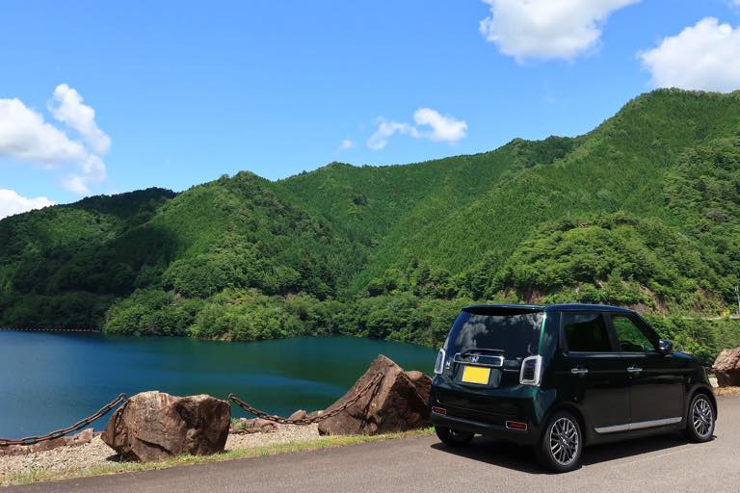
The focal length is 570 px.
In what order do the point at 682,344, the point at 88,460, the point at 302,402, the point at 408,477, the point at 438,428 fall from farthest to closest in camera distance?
the point at 682,344 → the point at 302,402 → the point at 88,460 → the point at 438,428 → the point at 408,477

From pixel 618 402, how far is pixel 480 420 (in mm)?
2061

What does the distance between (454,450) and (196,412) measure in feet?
13.6

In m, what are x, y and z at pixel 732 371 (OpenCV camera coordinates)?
(10.15, 3.49, 15.88)

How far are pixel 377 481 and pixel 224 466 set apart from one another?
7.05ft

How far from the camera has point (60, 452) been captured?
13.0 m

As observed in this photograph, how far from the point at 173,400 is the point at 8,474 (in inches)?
93.1

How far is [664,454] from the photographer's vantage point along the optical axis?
26.9 feet

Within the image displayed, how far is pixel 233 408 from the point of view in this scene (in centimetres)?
4528

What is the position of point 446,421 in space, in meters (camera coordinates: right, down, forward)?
(1.09, 2.48, 8.04)

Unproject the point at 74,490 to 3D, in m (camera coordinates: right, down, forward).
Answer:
(-3.28, 2.72, 6.31)

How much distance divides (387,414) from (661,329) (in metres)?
76.6

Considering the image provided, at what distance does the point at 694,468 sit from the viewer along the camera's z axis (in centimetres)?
744

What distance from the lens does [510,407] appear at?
7195 mm

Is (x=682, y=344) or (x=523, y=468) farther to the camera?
(x=682, y=344)

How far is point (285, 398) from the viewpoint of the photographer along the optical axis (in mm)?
56438

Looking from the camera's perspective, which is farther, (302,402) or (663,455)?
(302,402)

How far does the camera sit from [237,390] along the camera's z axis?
6081 cm

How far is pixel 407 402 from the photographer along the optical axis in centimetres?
1066

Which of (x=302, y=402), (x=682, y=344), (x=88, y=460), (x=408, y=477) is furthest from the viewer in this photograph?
(x=682, y=344)

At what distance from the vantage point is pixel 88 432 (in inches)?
636

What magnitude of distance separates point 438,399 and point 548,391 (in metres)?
1.68

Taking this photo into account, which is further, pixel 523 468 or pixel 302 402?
pixel 302 402
